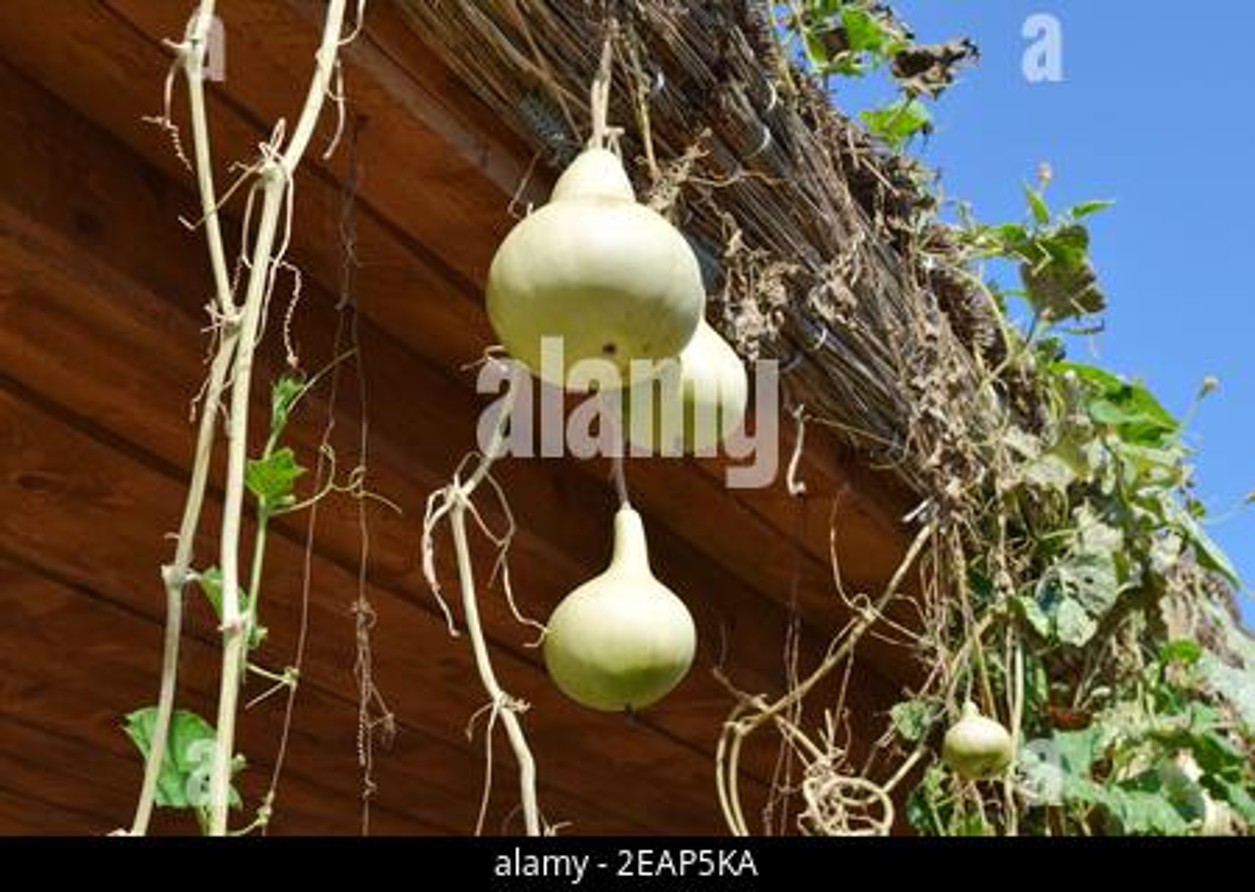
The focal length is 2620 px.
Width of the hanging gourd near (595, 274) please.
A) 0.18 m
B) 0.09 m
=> A
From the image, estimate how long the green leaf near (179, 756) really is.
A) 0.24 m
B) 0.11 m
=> B
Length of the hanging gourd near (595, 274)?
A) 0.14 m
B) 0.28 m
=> B
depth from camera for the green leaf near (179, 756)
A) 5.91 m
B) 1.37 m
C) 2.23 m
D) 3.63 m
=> C
